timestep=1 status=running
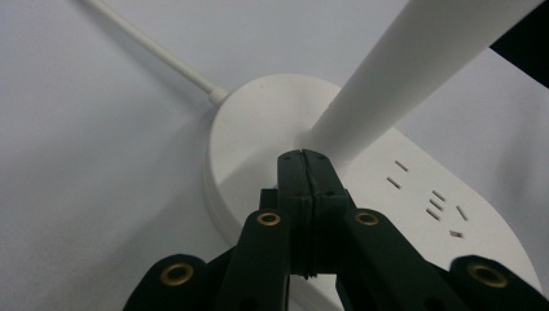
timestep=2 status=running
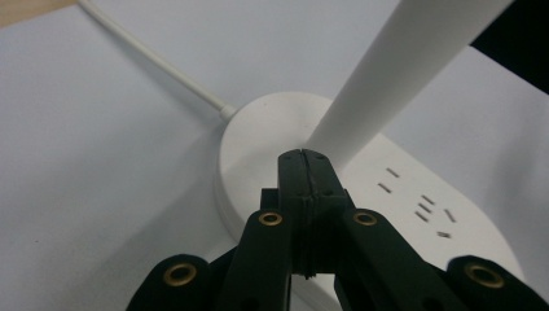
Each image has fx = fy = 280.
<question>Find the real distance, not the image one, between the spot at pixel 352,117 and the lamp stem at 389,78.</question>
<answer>2.1 cm</answer>
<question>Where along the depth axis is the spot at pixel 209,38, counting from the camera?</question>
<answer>22.0 cm</answer>
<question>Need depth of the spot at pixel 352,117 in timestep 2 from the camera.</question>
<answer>10.4 cm</answer>
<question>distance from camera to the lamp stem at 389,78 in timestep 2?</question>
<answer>8.6 cm</answer>
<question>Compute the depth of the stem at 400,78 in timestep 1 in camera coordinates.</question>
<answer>7.7 cm</answer>
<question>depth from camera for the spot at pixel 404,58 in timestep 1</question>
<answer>7.3 cm</answer>
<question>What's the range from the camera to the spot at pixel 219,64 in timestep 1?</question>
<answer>18.1 cm</answer>
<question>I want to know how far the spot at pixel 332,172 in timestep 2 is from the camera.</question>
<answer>9.0 cm</answer>
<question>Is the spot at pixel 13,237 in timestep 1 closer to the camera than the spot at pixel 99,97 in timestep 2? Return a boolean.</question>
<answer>True</answer>
